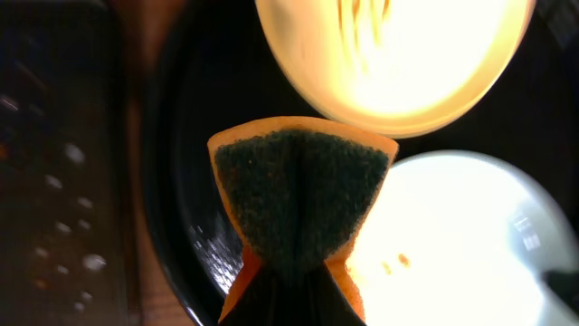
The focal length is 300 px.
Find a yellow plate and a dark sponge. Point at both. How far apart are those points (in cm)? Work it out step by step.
Yellow plate: at (393, 62), depth ≈ 20.0 cm
Dark sponge: at (302, 176), depth ≈ 7.8 cm
Difference in the image plane ≈ 9.8 cm
Depth difference = 20.0 − 7.8 = 12.2 cm
Straight-line distance = √(difference in the image plane² + depth difference²) = √(9.8² + 12.2²) = 15.6 cm
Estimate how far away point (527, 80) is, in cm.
23.0
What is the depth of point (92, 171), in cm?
17.8
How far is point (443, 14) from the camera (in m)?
0.200
